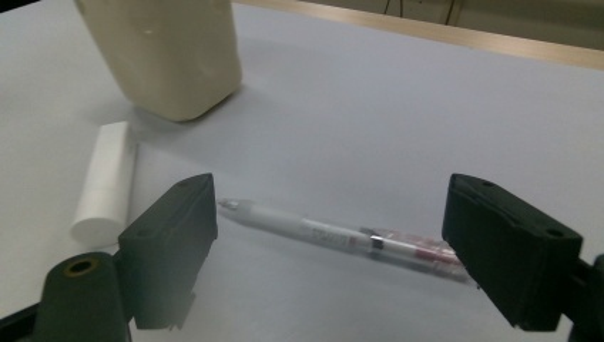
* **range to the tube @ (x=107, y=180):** 0.173 metres
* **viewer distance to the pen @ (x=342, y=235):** 0.160 metres
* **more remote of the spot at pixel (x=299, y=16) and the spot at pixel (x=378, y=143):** the spot at pixel (x=299, y=16)
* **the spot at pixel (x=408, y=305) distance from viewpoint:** 0.142 metres
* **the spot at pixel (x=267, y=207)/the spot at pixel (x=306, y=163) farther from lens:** the spot at pixel (x=306, y=163)
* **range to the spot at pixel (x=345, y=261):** 0.158 metres
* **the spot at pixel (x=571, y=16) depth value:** 1.130 metres
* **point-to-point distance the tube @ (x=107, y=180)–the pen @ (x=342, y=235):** 0.134 metres
